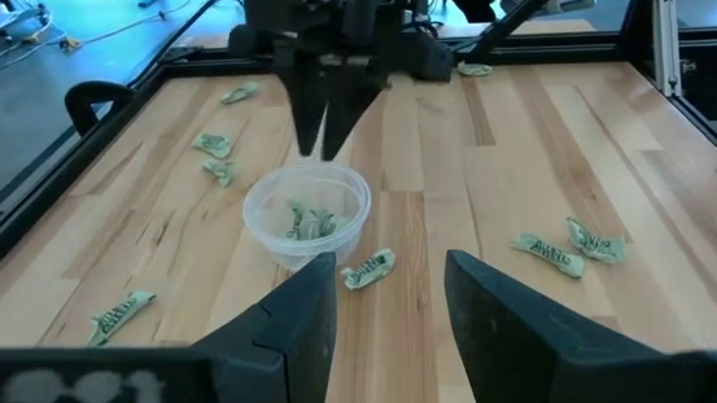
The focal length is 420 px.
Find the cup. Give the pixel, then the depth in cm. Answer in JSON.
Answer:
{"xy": [306, 213], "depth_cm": 39.4}

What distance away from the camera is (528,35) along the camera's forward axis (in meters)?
0.686

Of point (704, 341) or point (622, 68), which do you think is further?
point (622, 68)

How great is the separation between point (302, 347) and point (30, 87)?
3765 mm

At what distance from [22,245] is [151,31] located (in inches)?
154.05

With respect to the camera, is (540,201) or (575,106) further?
(575,106)

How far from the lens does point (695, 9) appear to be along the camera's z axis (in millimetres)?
2897

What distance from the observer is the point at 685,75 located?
64.3cm

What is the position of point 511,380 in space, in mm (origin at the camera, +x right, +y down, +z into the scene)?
(26, 31, 72)

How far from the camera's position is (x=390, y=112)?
56.1cm

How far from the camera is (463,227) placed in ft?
1.278

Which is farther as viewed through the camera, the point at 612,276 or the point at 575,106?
the point at 575,106

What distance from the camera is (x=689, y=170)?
1.421ft

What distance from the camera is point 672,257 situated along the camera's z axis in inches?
13.73

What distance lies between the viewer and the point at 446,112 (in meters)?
0.552

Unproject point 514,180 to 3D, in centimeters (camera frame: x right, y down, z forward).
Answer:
(16.1, -2.2, 43.6)

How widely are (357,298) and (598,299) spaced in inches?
7.32

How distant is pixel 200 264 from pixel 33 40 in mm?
4332
